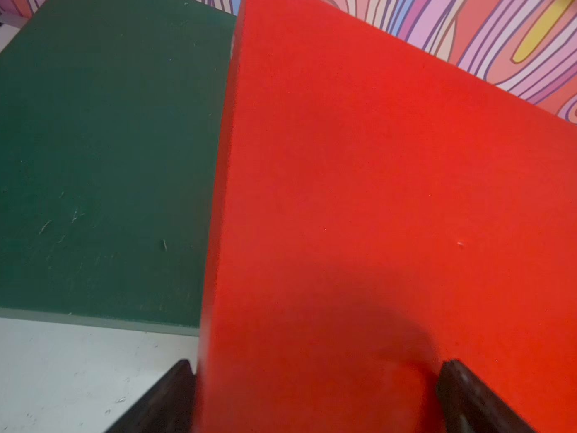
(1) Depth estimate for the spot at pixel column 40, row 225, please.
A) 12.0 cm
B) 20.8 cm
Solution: B) 20.8 cm
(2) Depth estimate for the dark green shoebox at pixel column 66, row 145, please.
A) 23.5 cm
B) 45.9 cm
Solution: A) 23.5 cm
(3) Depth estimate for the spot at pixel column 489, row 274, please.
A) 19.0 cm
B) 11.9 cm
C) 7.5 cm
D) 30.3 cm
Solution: B) 11.9 cm
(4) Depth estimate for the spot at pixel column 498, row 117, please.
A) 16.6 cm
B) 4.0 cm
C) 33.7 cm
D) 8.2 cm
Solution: A) 16.6 cm
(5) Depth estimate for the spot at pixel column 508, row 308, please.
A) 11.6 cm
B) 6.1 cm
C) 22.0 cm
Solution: A) 11.6 cm
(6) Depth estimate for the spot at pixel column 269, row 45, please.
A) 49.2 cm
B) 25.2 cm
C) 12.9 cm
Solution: C) 12.9 cm
